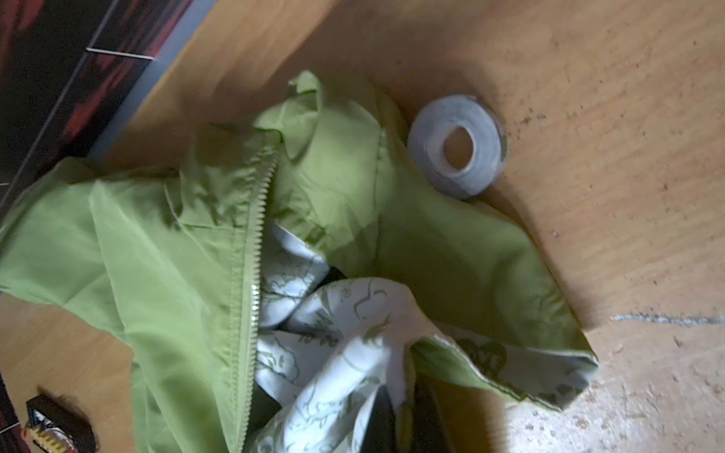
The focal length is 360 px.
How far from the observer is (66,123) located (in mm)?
411

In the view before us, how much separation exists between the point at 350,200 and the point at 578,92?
0.136 m

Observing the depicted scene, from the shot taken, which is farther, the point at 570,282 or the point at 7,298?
the point at 7,298

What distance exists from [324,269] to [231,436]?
11.9cm

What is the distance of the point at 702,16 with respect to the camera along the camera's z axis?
0.147 meters

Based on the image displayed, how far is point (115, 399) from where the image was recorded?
51.5 centimetres

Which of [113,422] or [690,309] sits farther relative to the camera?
[113,422]

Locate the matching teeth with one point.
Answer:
(254, 258)

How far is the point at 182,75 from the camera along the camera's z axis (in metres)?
0.338

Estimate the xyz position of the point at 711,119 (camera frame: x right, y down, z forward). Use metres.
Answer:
(0.168, -0.048, 0.153)

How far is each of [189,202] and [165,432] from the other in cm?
25.0

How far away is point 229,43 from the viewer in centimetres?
30.2

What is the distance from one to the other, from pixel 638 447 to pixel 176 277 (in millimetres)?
295

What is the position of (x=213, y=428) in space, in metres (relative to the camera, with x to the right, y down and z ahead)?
(-0.120, 0.153, 0.323)

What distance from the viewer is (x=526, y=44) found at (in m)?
0.188

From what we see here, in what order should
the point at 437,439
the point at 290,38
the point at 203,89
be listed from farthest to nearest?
the point at 203,89 → the point at 290,38 → the point at 437,439

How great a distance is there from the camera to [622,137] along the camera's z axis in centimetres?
17.3

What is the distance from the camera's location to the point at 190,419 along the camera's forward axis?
32.0 cm
